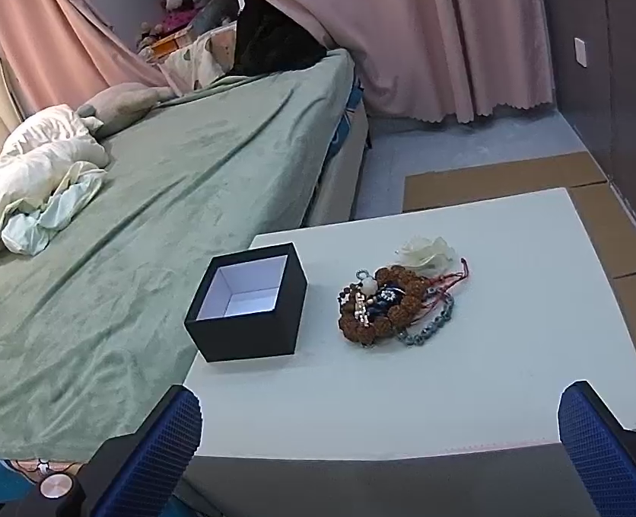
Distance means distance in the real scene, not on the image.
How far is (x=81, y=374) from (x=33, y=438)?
0.12m

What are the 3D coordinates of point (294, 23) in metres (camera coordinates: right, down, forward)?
(-0.114, -0.904, 1.649)

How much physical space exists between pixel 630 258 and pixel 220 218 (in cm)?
97.2

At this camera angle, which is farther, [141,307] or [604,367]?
[141,307]

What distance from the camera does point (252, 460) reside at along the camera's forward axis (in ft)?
1.24

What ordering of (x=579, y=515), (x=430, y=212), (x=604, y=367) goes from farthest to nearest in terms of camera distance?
(x=430, y=212) → (x=579, y=515) → (x=604, y=367)

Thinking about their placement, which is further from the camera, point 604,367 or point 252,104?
point 252,104

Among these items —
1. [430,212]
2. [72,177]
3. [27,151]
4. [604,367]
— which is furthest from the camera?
[27,151]

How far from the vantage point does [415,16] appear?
1.64 metres

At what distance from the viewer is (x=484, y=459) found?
316 millimetres

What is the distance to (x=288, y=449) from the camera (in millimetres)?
373

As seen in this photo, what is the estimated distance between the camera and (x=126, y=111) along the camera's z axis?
1865 mm

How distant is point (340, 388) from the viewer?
41.7 cm

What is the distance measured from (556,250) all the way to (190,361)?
1.413 ft

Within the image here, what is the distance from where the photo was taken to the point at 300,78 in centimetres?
150.1

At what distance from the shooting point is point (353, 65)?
5.859ft

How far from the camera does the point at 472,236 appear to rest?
539 mm

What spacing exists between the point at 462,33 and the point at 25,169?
1611mm

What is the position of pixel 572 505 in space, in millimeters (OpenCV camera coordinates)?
(232, 235, 348)

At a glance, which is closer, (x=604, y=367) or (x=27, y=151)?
(x=604, y=367)

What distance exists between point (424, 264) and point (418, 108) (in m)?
1.60

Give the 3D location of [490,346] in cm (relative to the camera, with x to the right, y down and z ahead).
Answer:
(15.4, 8.0, 39.8)

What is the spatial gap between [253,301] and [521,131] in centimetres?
158.8
